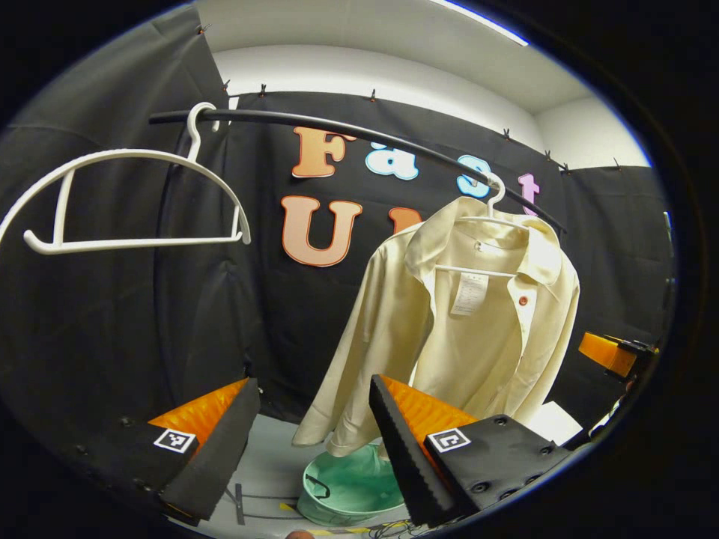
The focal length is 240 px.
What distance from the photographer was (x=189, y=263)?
29.42 inches

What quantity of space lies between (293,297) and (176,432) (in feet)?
3.488

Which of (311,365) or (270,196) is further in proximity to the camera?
(311,365)

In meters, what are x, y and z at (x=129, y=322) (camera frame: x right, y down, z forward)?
(-0.622, 0.170, 0.413)

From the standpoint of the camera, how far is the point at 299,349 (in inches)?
44.94

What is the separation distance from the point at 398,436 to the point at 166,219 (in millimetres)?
280

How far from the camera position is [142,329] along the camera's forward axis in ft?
1.548

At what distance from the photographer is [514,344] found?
1.037 feet

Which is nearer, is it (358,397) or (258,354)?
(358,397)

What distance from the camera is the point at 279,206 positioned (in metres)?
0.998

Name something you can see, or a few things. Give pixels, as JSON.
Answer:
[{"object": "green hamper", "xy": [353, 486]}, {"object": "empty hanger", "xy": [128, 202]}]

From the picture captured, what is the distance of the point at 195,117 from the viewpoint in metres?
0.157

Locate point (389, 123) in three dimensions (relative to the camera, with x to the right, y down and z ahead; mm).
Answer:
(186, -820, 989)

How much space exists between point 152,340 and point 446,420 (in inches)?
32.30

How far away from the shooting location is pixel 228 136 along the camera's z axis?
894 millimetres

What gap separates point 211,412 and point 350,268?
0.960 m

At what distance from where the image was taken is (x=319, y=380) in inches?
45.94

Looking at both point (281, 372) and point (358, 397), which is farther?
point (281, 372)
